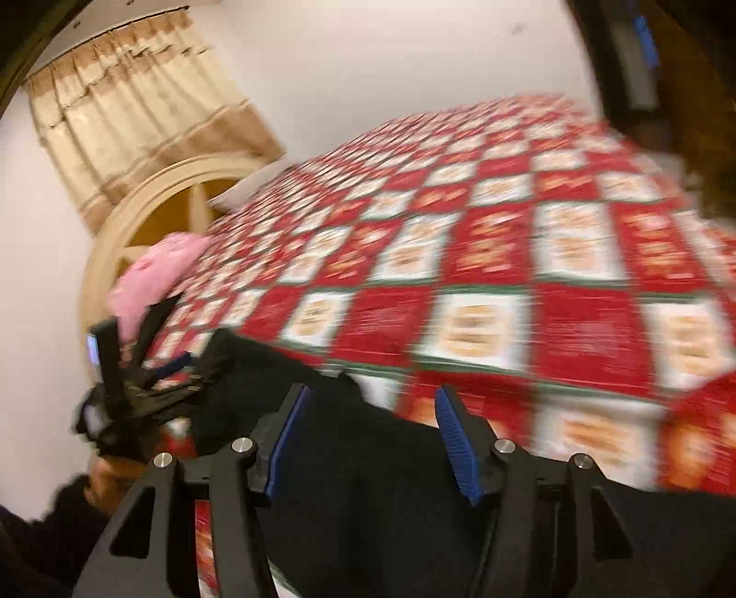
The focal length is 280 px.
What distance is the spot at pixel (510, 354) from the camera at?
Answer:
189 millimeters
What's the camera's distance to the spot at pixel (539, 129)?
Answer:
442 millimeters
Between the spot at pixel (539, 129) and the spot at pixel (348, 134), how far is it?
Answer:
1910 millimeters
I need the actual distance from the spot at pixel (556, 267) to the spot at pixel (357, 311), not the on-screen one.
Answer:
210 millimeters
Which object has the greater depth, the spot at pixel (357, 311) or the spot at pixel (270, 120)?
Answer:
The spot at pixel (270, 120)
